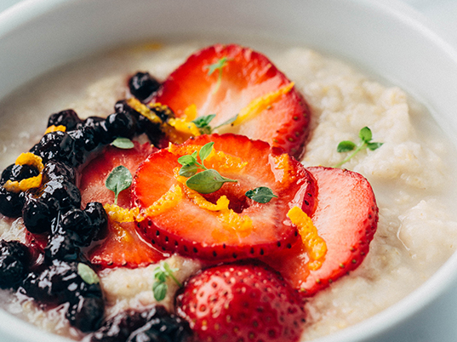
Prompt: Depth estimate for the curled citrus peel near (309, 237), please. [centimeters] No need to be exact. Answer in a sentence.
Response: In camera coordinates, the curled citrus peel near (309, 237) has a depth of 30 cm.

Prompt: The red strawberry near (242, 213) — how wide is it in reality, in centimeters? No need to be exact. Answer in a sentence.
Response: A gripper closing on the red strawberry near (242, 213) needs an opening of about 3 cm.

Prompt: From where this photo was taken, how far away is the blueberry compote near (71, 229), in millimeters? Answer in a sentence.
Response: The camera sees the blueberry compote near (71, 229) at a depth of 304 mm.

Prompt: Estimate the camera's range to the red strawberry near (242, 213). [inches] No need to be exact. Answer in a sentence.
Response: Relative to the camera, the red strawberry near (242, 213) sits at a depth of 12 in.

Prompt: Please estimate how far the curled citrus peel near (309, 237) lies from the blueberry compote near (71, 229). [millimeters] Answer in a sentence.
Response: The distance separating the curled citrus peel near (309, 237) and the blueberry compote near (71, 229) is roughly 49 mm.

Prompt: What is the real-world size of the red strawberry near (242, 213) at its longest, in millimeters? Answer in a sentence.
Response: The actual length of the red strawberry near (242, 213) is close to 38 mm.

